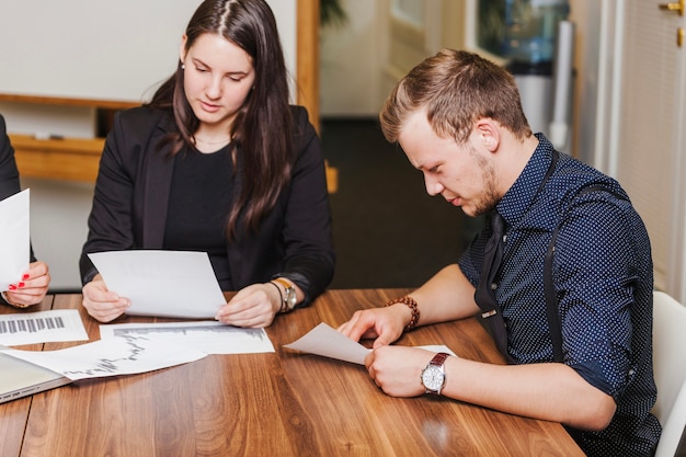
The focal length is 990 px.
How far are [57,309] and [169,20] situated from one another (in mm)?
1467

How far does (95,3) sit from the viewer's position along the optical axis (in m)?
3.32

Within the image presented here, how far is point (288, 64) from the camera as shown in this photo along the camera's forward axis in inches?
128

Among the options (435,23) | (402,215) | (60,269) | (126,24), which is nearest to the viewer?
(126,24)

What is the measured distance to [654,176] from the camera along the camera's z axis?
4.08 m

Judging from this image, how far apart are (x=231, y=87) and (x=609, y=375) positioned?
1188mm

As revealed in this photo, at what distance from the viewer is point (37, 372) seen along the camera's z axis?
173 cm

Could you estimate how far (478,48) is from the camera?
6.34 metres

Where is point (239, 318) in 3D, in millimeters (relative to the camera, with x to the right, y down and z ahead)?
(-214, 185, 2043)

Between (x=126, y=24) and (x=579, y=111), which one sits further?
(x=579, y=111)

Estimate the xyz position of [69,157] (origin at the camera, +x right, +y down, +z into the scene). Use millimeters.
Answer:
(-944, -246, 3418)

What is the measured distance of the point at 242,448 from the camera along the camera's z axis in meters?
1.50

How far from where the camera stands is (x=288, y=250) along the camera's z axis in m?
2.52

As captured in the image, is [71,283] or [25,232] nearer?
[25,232]

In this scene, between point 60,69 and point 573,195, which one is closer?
point 573,195

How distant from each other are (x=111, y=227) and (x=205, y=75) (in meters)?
0.46

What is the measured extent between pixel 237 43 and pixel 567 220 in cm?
98

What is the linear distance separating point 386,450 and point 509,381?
259mm

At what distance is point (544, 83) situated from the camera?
482 centimetres

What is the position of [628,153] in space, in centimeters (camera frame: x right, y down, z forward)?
(125, -33, 434)

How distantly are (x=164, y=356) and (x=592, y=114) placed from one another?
3.38 m

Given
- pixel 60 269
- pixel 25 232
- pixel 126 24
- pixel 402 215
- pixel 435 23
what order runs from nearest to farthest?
1. pixel 25 232
2. pixel 126 24
3. pixel 60 269
4. pixel 402 215
5. pixel 435 23

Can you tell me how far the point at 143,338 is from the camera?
1953mm
